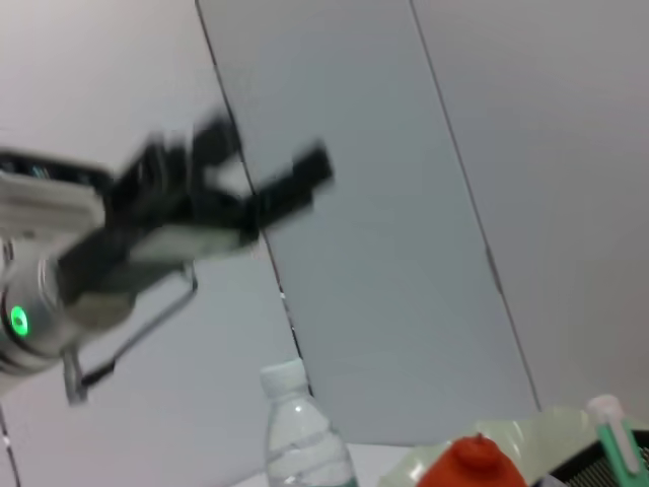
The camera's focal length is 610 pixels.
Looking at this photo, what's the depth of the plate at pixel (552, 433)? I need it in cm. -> I'd say 55.3 cm.
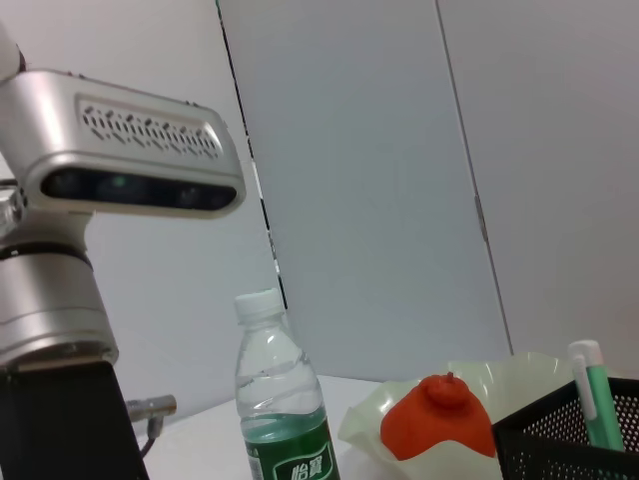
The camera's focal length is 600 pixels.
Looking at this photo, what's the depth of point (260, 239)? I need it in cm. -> I'd say 95.0 cm.
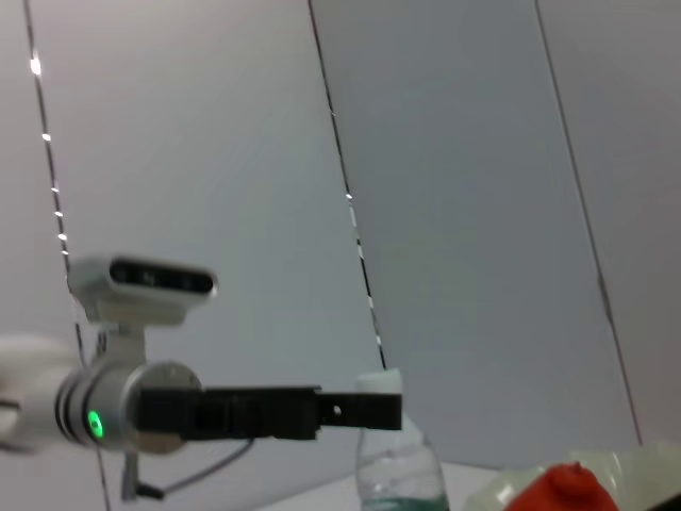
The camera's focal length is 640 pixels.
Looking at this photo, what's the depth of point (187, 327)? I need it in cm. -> I'd say 85.2 cm.
